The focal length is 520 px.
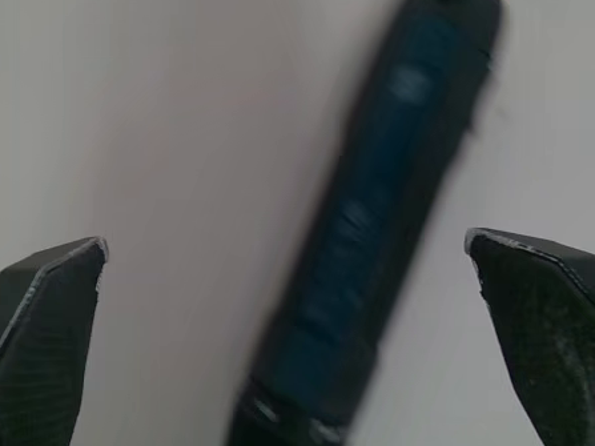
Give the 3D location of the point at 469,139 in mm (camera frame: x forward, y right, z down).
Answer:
(164, 53, -26)

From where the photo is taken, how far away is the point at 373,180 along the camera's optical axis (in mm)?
151

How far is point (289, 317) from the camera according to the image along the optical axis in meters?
0.153

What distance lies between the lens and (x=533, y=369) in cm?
8.4

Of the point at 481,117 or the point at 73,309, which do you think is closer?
the point at 73,309

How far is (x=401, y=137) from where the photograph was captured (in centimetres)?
15.0

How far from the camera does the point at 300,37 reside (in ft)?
0.561

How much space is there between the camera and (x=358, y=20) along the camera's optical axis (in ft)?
0.555

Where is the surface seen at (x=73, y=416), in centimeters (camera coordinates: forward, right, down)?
(8.1, -3.6, 3.1)

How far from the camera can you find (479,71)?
154 millimetres

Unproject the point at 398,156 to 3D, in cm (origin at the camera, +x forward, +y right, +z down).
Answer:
(15.0, 2.8, -1.9)

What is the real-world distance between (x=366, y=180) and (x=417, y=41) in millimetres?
43

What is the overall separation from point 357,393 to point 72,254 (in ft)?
0.328

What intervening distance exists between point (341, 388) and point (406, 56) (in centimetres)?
9.7

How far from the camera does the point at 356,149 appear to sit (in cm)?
15.4

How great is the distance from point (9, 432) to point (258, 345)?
0.369 feet

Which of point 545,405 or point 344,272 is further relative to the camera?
point 344,272

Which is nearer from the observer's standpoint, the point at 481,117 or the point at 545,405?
the point at 545,405

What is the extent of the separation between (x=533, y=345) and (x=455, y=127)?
0.085 m

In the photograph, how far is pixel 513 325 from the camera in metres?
0.091

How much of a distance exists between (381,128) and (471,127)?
3.1cm
